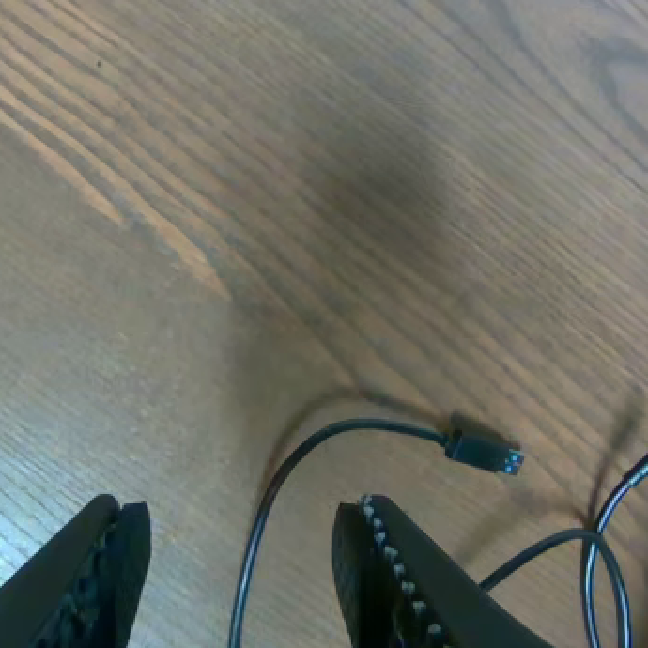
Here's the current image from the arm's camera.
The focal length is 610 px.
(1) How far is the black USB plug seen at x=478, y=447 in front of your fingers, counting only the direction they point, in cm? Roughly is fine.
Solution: 16 cm
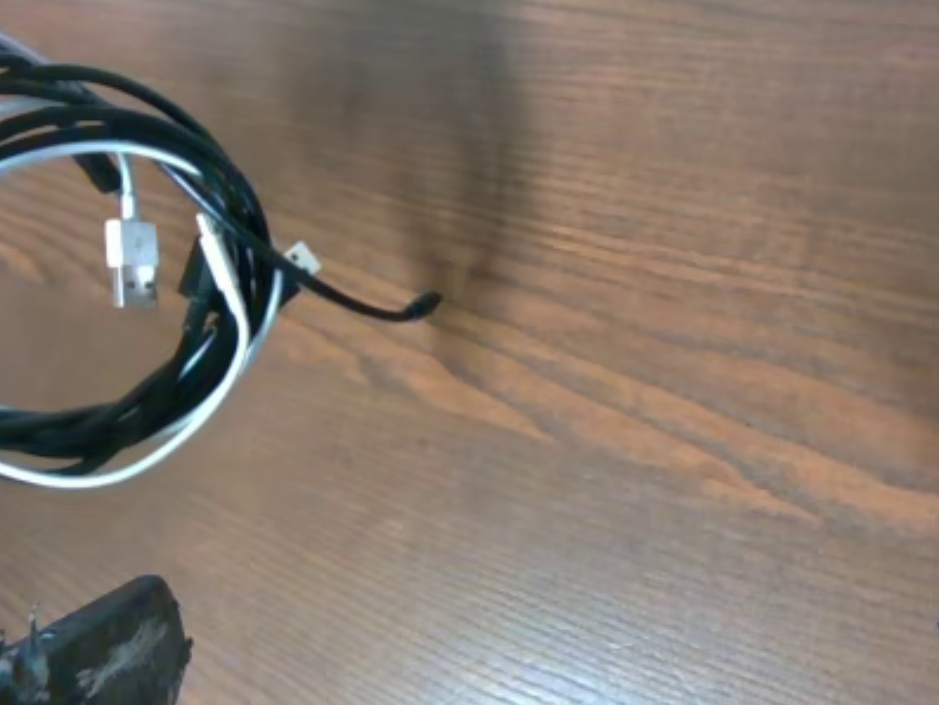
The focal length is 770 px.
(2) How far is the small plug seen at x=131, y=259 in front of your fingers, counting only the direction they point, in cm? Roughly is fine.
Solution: 14 cm
